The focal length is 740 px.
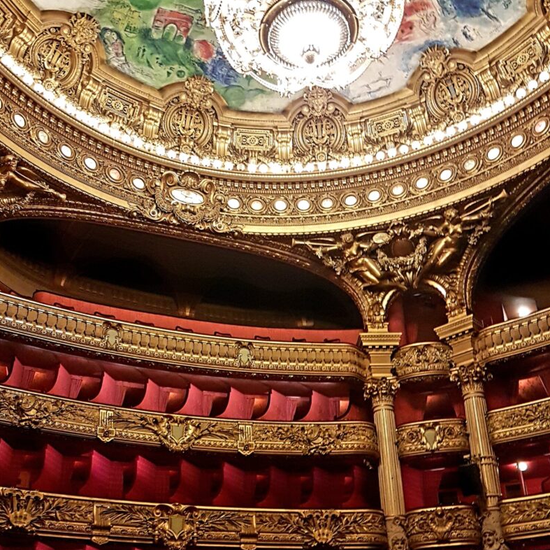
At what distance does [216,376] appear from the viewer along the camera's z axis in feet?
51.5

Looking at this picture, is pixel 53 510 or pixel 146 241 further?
pixel 146 241

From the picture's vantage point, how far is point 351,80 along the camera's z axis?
11.0 meters

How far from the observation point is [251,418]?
52.2 feet

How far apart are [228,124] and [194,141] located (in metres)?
0.93

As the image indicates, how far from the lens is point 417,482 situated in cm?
1486

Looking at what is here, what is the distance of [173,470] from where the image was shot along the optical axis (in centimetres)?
1484

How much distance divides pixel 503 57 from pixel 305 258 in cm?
593

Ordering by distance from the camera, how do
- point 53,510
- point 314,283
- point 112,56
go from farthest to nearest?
point 314,283
point 112,56
point 53,510

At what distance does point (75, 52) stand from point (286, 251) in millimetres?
6125

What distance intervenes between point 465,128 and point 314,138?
3349 mm

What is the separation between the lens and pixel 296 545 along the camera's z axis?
13.7 metres

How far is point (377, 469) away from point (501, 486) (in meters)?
2.40

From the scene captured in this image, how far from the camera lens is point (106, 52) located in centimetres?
1526

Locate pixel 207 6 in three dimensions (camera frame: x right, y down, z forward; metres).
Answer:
(-1.02, -4.05, 10.96)

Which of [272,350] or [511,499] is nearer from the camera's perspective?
[511,499]

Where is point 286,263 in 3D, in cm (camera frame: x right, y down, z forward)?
(27, -27, 1671)

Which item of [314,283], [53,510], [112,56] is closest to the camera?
[53,510]

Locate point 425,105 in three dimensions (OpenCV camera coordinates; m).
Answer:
(3.32, -3.74, 16.13)

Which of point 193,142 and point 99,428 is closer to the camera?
point 99,428

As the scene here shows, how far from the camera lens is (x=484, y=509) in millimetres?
13377

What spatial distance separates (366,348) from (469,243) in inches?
122

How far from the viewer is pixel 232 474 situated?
48.4 ft
